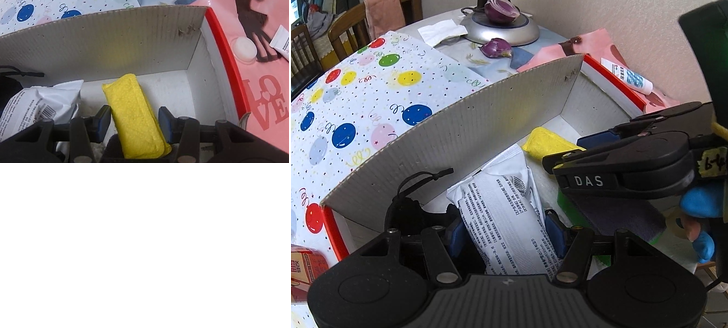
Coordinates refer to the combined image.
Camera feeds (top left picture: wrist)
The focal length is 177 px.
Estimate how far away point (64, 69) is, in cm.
17.8
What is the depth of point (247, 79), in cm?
18.4
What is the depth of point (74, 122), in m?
0.093
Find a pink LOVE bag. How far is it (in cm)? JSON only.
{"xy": [269, 103], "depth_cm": 16.6}
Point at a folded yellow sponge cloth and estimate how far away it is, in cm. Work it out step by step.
Pixel: (134, 115)
Opposite edges: (115, 128), (153, 111)
Size in pixels = √((153 − 115)² + (128 − 111)²) = 42 px
Real size ≈ 3.4 cm
Depth = focal length × real size / size in pixels = 177 × 3.4 / 42 = 14.3 cm
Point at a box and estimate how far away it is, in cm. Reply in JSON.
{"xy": [82, 39], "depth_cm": 14.5}
